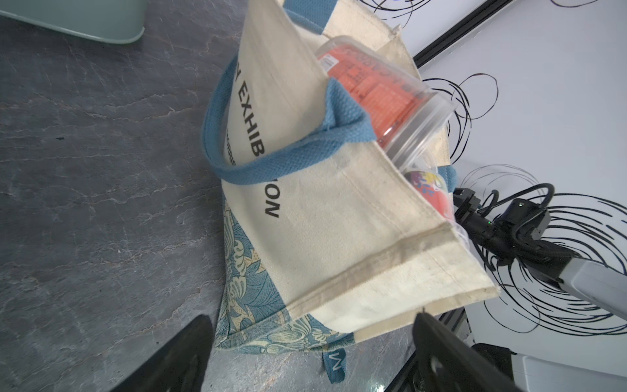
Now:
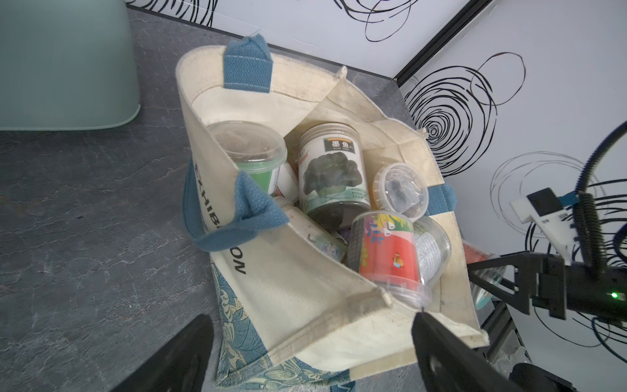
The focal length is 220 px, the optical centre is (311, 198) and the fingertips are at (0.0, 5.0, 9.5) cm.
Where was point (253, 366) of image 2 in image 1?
[265, 323]
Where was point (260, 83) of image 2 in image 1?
[317, 20]
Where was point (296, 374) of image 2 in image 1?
[303, 335]
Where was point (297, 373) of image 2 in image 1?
[304, 333]
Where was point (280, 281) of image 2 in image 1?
[323, 223]
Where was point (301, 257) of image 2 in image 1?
[369, 187]
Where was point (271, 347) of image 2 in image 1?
[291, 301]
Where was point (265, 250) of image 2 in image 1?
[320, 183]
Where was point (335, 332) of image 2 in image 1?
[380, 274]
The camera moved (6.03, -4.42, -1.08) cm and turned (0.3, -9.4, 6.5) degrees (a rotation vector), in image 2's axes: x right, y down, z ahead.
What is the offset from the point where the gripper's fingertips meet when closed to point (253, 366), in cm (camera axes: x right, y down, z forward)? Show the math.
Match in image 1: (265, 323)
Lens distortion: small
Corrected for the turn = (265, 323) rotated by (-0.3, 9.4, -6.5) degrees = (316, 325)
Parallax in x = 316 − 253 = 63 px
Pixels from centre = 316 − 311 = 5 px
Depth = (focal length × move right − pixels from centre × move ahead) ÷ parallax = (220 × 6.03 − 5 × (-1.08)) ÷ 63 = (1326.6 − (-5.4)) ÷ 63 = 1332 ÷ 63 = 21.1 cm
Right of the camera ≈ -5.5 cm
Down from the camera ≈ 15.1 cm
Offset = (right, down, depth) − fingertips = (-5.5, 15.1, 21.1) − (0.0, 5.0, 9.5) = (-5.5, 10.1, 11.6) cm
Between the fingers? no
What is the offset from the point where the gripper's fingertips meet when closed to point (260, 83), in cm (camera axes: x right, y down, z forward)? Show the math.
Match in image 1: (317, 20)
Lens distortion: small
Corrected for the turn = (317, 20) rotated by (-0.3, 9.4, -6.5) degrees = (333, 18)
Parallax in x = 333 − 260 = 73 px
Pixels from centre = 333 − 311 = 22 px
Depth = (focal length × move right − pixels from centre × move ahead) ÷ parallax = (220 × 6.03 − 22 × (-1.08)) ÷ 73 = (1326.6 − (-23.76)) ÷ 73 = 1350.36 ÷ 73 = 18.5 cm
Right of the camera ≈ -4.3 cm
Down from the camera ≈ -9.1 cm
Offset = (right, down, depth) − fingertips = (-4.3, -9.1, 18.5) − (0.0, 5.0, 9.5) = (-4.3, -14.1, 9.0) cm
Between the fingers? no
